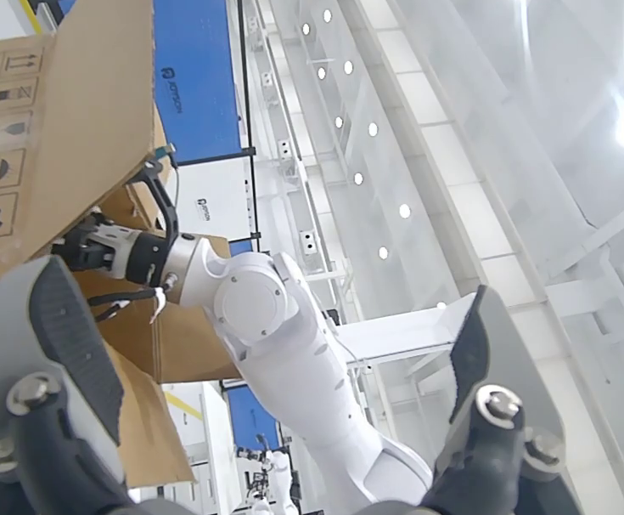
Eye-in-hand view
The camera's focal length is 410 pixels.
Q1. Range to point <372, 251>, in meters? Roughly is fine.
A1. Point <372, 251> appears at a camera distance of 6.93 m.

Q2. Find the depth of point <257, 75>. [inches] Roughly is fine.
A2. Point <257, 75> is at a depth of 297 in.

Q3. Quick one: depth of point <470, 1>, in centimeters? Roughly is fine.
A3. Seen from the camera, point <470, 1> lies at a depth of 525 cm.

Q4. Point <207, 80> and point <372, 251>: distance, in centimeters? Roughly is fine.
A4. A straight line from point <207, 80> to point <372, 251> would be 469 cm long.

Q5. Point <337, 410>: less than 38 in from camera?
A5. yes

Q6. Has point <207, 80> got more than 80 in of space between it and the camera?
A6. yes

